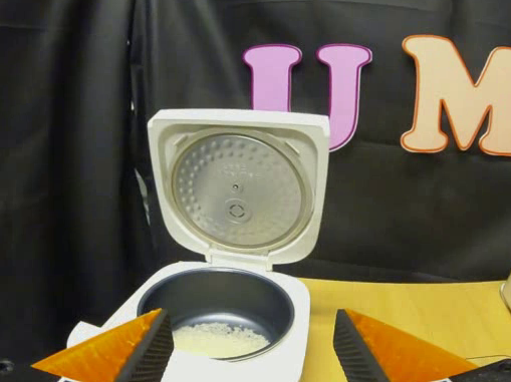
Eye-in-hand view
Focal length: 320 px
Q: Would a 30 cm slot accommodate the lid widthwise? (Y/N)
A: Y
